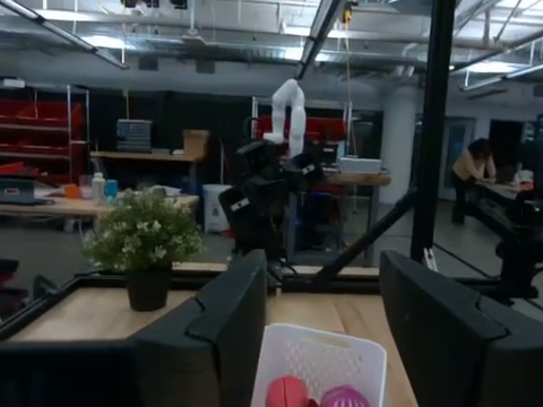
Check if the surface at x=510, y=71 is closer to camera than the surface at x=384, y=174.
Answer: no
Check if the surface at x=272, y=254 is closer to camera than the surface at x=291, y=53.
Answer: yes
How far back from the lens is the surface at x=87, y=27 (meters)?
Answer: Estimated at 4.4 m.
